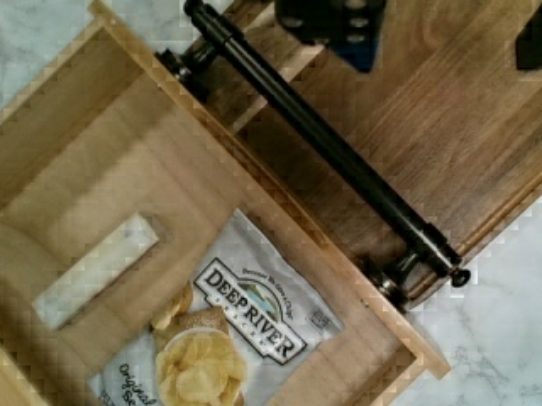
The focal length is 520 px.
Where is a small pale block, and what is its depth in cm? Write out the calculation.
Pixel: (95, 271)
Edges: (40, 319), (149, 225)
Apparent size = sqrt((149 - 40)^2 + (319 - 225)^2) = 144 px
Actual size ≈ 11.6 cm
Depth = focal length * actual size / apparent size = 520 * 11.6 / 144 = 41.9 cm
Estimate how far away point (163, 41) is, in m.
0.49
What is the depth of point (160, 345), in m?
0.41
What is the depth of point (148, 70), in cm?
37.6
